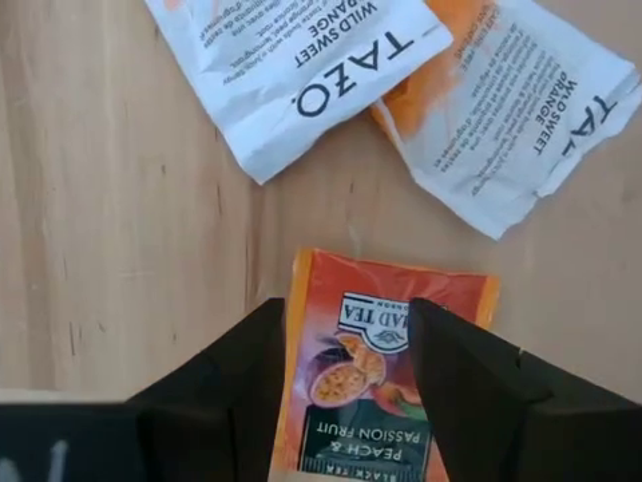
Estimate the distance that separates the spot at pixel (430, 437) and the orange-red peach passion fruit sachet at (377, 382). (in centimeters) Roughly is fine. Format: JSON
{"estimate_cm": 3}
What's the spatial distance between the spot at pixel (340, 232) and the spot at pixel (415, 113)? (in centimeters) Roughly is fine. Format: JSON
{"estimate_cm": 4}
Estimate how far the spot at pixel (6, 224) lies from the spot at pixel (631, 216) in the physical scene. (in centimeters) Roughly is fine. Format: JSON
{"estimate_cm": 20}
What depth would a depth sensor at the camera report for the orange-red peach passion fruit sachet at (377, 382)? (in centimeters) Roughly is fine. Format: JSON
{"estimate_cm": 14}
How far off is the spot at pixel (340, 232) from whoever took this picture? (in centimeters) Roughly is fine. Format: JSON
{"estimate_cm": 14}
please estimate depth for the spot at pixel (6, 224)
(in centimeters) Roughly is fine. Format: JSON
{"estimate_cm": 14}
What is the depth value of the spot at pixel (430, 437)? (in centimeters) Roughly is fine. Format: JSON
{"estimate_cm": 14}
Say which is nearer to the lens: the spot at pixel (195, 166) or the spot at pixel (411, 332). Format: JSON
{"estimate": "spot at pixel (411, 332)"}
